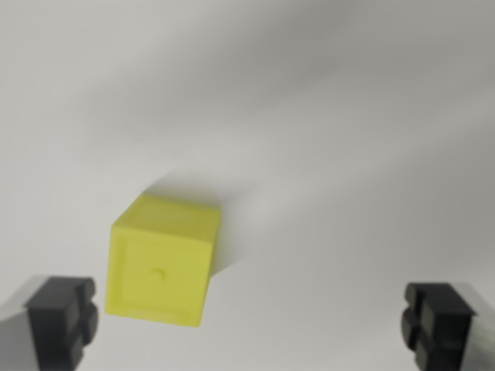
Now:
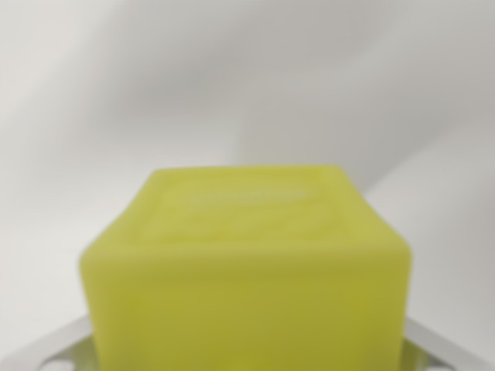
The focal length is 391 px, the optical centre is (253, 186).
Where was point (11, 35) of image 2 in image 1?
[37, 112]
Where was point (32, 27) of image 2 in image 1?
[52, 110]
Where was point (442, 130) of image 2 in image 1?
[298, 224]
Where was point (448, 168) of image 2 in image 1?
[300, 248]
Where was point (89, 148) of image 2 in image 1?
[72, 189]
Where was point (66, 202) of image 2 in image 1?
[49, 219]
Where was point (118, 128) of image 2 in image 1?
[94, 180]
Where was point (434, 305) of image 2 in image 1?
[281, 332]
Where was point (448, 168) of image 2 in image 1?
[299, 247]
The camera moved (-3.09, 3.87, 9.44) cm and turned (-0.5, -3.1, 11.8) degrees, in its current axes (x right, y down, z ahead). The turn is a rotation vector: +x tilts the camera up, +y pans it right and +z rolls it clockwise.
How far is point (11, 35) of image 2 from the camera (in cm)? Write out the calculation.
In image 1: (37, 112)
Lens distortion: small
Without the rotation = (37, 112) rotated by (0.5, 3.1, -11.8) degrees = (53, 153)
Disparity in y = 153 - 35 = 118 px
Pixels from centre = 153 - 186 = -33 px
Depth = (focal length * move down - pixels from centre * move ahead) / disparity = (391 * 3.87 - (-33) * 9.44) / 118 = (1513.17 - (-311.52)) / 118 = 1824.69 / 118 = 15.5 cm
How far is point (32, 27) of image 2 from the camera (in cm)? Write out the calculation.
In image 1: (52, 110)
Lens distortion: small
Without the rotation = (52, 110) rotated by (0.5, 3.1, -11.8) degrees = (66, 148)
Disparity in y = 148 - 27 = 121 px
Pixels from centre = 148 - 186 = -38 px
Depth = (focal length * move down - pixels from centre * move ahead) / disparity = (391 * 3.87 - (-38) * 9.44) / 121 = (1513.17 - (-358.72)) / 121 = 1871.89 / 121 = 15.5 cm
